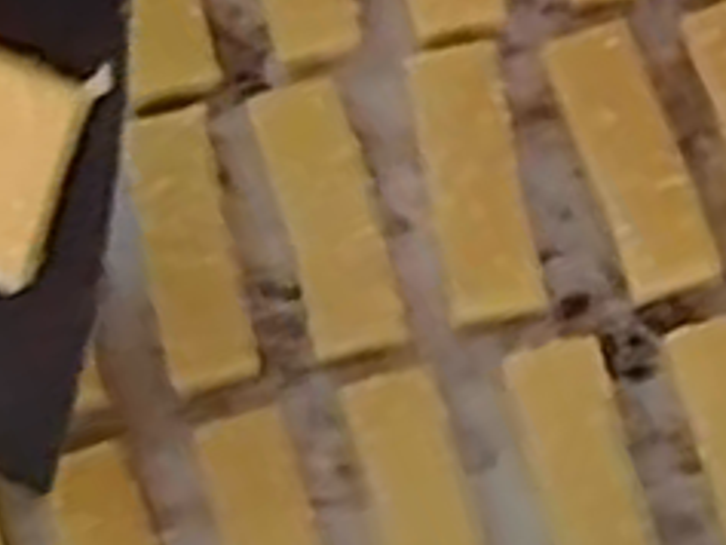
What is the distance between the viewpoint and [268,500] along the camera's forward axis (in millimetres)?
483

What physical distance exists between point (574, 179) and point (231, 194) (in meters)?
0.091

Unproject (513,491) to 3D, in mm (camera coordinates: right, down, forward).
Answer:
(38, 55, 491)

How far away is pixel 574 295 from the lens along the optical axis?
50.6 centimetres

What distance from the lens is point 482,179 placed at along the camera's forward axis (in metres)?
0.505

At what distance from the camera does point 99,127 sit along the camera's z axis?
428mm

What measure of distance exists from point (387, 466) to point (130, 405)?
67 millimetres

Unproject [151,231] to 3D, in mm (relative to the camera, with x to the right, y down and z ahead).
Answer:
(-54, -10, 493)

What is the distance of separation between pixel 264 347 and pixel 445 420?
5.1cm

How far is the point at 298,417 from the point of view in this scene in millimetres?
492

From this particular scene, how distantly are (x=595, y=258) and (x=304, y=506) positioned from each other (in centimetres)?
10.0

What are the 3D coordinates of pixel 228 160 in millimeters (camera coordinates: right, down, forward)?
(-35, -29, 511)

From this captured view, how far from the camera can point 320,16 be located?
51.6cm

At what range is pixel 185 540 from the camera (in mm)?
484

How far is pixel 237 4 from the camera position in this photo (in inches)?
20.72

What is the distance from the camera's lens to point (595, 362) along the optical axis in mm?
487

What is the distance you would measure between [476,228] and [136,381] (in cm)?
9.6

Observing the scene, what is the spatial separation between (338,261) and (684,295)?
3.54 inches
